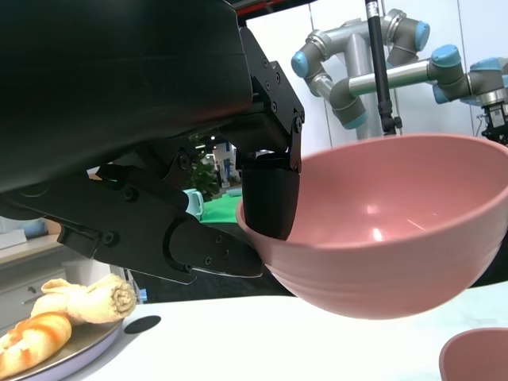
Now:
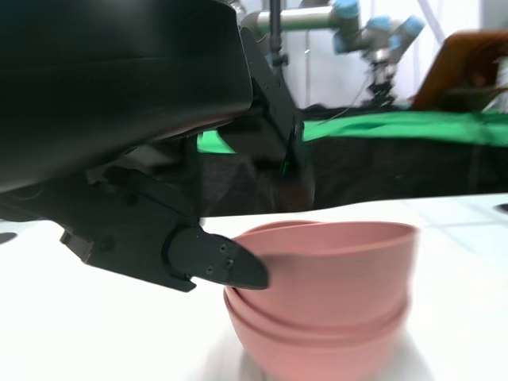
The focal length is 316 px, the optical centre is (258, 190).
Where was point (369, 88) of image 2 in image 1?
[486, 132]
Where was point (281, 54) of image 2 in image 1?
[393, 117]
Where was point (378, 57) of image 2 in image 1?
[491, 99]
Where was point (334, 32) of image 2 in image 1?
[433, 82]
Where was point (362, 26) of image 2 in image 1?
[466, 72]
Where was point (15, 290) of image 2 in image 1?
out of view
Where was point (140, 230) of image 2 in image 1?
on the gripper
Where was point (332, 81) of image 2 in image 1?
[431, 129]
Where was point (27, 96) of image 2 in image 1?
on the gripper
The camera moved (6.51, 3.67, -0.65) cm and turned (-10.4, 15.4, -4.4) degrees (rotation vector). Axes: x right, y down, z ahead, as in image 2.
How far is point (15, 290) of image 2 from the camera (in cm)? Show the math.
Same point in image 1: out of view, so can't triangulate
Estimated depth ≈ 31.2 cm
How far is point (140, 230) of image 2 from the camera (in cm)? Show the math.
Same point in image 1: it moves with the camera, so can't triangulate
Estimated depth ≈ 9.3 cm
